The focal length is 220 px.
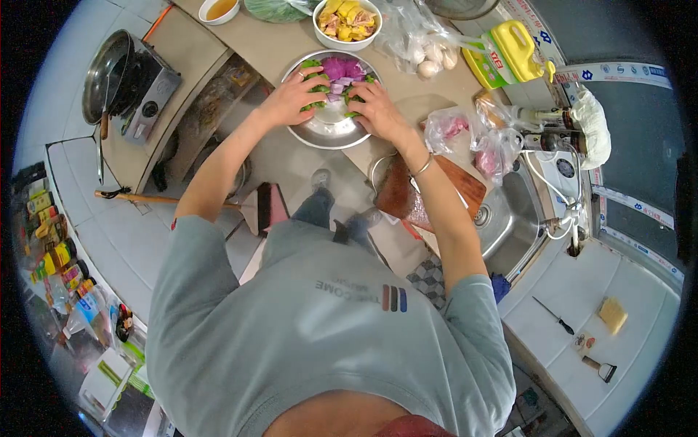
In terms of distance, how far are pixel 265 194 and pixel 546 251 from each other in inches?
58.98

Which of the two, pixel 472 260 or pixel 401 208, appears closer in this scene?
pixel 472 260

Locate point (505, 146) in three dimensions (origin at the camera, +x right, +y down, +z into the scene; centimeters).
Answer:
(44.3, -18.4, 51.7)

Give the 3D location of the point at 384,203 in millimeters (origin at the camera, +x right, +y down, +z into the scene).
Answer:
(77, -15, 532)

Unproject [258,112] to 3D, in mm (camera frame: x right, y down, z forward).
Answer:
(-174, -182, 362)

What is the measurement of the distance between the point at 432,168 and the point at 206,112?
1020mm

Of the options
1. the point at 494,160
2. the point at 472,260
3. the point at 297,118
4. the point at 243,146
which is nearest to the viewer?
the point at 472,260

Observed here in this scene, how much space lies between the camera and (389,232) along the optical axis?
1454mm

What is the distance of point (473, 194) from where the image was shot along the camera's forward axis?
0.52 metres

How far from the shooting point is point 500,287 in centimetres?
70.3

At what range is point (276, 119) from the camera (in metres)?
0.38

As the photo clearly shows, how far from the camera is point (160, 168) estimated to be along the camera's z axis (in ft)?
2.47

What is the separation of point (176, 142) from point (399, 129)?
102.1 cm

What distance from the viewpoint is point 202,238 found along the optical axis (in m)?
0.23

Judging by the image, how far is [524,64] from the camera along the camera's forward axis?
0.29 meters

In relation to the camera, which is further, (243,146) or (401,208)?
(401,208)

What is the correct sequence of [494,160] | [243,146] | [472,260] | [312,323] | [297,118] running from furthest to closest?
[494,160], [297,118], [243,146], [472,260], [312,323]

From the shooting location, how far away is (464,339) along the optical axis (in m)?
0.20

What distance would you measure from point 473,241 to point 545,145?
0.34 m

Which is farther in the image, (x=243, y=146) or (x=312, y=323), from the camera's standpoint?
(x=243, y=146)

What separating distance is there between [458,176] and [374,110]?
0.909 ft

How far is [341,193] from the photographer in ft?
4.36

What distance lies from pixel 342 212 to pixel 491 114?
1.01 m
